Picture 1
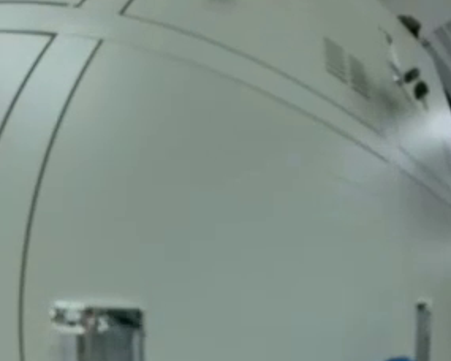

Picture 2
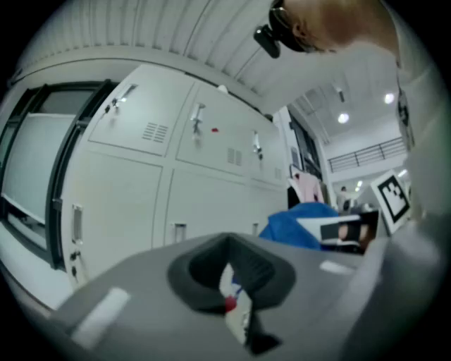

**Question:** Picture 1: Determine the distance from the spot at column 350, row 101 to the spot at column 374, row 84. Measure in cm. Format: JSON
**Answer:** {"estimate_cm": 8.1}

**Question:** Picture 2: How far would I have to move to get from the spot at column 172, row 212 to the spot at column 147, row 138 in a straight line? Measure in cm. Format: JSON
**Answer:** {"estimate_cm": 22.7}

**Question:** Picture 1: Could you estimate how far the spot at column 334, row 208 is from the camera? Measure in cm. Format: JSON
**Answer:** {"estimate_cm": 16.7}

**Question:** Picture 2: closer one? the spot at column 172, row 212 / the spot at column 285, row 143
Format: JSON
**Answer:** {"estimate": "spot at column 172, row 212"}

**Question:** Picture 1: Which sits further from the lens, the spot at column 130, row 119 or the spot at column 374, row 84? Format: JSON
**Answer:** {"estimate": "spot at column 374, row 84"}

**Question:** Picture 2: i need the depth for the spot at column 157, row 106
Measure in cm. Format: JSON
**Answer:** {"estimate_cm": 28.6}

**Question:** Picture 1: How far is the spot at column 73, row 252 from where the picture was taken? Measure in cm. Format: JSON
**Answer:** {"estimate_cm": 10.3}

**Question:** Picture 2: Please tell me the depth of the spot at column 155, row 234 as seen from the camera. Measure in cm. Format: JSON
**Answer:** {"estimate_cm": 22.7}

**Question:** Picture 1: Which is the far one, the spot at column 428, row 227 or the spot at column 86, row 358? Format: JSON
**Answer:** {"estimate": "spot at column 428, row 227"}

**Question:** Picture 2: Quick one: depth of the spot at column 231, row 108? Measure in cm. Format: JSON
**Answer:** {"estimate_cm": 47.1}

